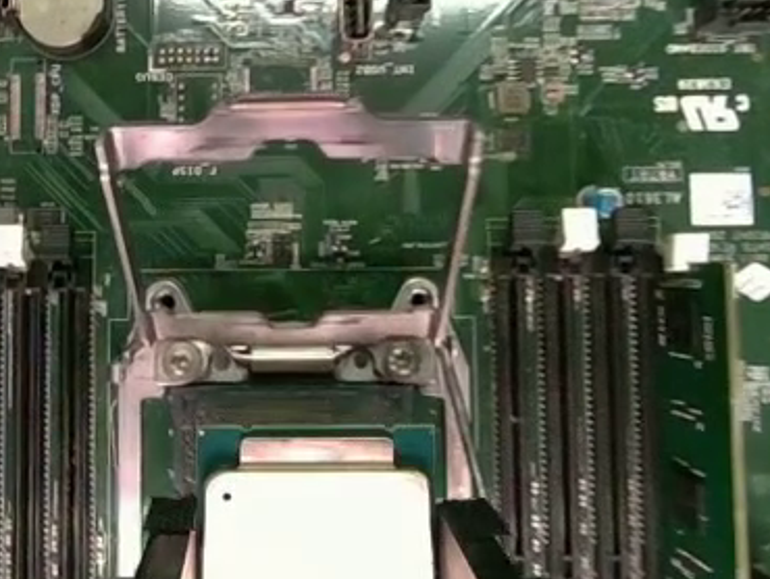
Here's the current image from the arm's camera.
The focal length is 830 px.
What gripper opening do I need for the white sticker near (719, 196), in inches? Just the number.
0.5
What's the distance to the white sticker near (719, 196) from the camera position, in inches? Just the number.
7.0
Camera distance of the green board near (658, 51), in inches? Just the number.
7.2
